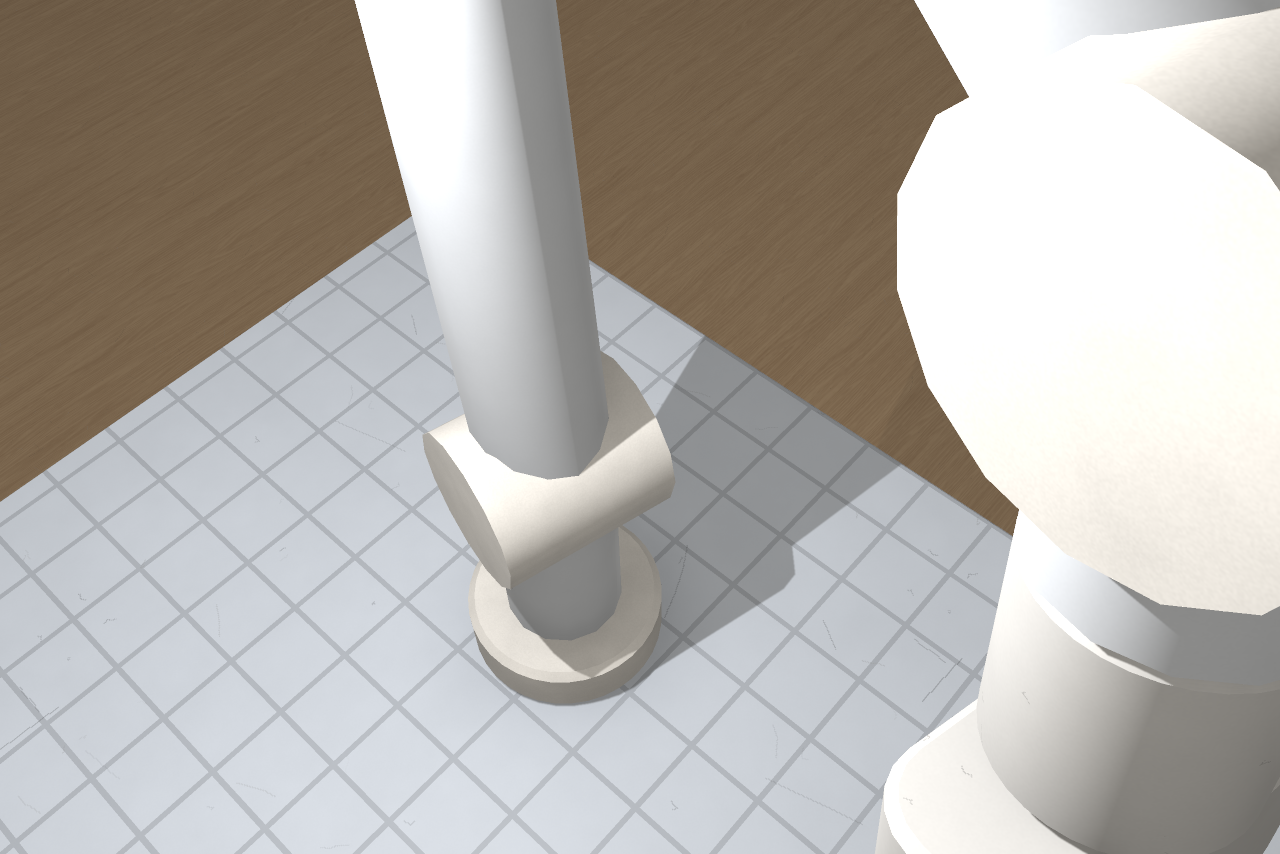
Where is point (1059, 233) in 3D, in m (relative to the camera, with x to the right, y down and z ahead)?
(0.056, -0.026, 0.157)

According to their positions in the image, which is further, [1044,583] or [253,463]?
[253,463]

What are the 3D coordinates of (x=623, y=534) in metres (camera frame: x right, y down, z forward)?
(-0.009, 0.061, 0.663)

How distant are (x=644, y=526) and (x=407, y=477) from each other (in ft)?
0.499

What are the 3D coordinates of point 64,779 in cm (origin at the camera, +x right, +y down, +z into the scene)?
(-30.3, 18.6, 61.9)

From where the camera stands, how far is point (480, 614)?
634 millimetres

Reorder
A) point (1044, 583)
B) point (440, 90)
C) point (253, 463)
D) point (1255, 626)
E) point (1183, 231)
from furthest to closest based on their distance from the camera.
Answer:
point (253, 463) → point (440, 90) → point (1044, 583) → point (1255, 626) → point (1183, 231)

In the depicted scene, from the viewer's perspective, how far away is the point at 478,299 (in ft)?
1.403

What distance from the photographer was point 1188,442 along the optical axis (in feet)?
0.507

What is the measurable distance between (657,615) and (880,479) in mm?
179

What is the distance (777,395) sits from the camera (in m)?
0.766

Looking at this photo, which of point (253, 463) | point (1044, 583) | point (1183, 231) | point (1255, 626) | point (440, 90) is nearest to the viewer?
point (1183, 231)

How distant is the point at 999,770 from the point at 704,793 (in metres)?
0.378

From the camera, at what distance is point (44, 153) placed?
2015 mm

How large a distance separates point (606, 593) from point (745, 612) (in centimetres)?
10.3

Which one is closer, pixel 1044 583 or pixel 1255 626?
pixel 1255 626

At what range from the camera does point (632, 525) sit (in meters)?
0.708

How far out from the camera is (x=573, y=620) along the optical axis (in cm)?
60.8

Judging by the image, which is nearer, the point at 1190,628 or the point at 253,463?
the point at 1190,628

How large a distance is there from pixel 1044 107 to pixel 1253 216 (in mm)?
30

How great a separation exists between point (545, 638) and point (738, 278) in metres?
1.260

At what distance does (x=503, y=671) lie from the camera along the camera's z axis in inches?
24.74

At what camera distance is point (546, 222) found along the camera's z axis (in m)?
0.410
